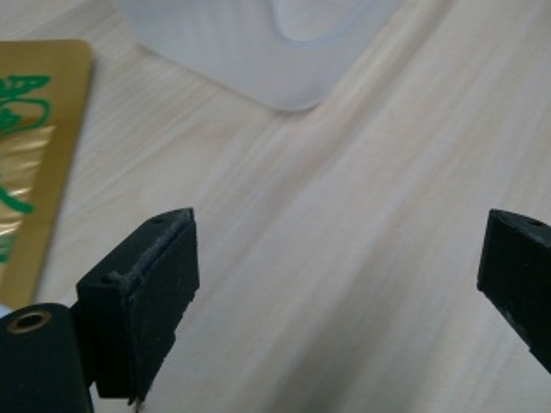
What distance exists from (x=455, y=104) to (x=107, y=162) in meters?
0.19

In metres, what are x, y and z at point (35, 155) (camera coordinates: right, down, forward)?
(-0.117, -0.025, 0.193)

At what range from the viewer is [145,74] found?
0.731 feet

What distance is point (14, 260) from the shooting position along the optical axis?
16.7cm

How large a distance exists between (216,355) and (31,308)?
0.295ft

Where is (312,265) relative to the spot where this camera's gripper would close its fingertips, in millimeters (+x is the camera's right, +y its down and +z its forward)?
(-3, 18, 50)

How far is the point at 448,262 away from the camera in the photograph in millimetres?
158

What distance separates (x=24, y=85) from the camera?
0.21 metres

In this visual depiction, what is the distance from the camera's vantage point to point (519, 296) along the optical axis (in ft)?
0.26

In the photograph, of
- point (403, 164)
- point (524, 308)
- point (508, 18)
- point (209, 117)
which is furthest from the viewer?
point (508, 18)

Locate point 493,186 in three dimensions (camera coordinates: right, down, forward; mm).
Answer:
(107, -10, 175)

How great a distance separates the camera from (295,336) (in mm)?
149

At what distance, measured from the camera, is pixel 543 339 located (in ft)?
0.24

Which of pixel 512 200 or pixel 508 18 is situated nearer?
pixel 512 200

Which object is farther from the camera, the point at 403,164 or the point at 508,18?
the point at 508,18

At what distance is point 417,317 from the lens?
0.15m

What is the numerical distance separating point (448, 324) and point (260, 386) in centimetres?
7.8

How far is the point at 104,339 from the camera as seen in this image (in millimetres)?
68

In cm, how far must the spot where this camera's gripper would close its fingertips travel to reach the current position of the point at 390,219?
6.7

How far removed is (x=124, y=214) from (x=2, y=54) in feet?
0.42

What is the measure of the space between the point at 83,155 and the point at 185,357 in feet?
0.38

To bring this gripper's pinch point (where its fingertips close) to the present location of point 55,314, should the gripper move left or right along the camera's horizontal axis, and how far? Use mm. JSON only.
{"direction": "left", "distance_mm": 57}

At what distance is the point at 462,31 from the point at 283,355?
22.3 centimetres

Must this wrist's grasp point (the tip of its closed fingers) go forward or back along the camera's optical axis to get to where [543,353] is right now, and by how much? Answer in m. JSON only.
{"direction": "back", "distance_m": 0.040}

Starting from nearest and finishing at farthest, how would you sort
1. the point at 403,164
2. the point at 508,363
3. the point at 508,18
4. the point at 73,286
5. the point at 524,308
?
the point at 524,308
the point at 508,363
the point at 73,286
the point at 403,164
the point at 508,18

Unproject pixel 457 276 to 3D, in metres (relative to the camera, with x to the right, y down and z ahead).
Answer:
(0.079, 0.030, 0.155)

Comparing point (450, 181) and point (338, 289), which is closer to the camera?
point (338, 289)
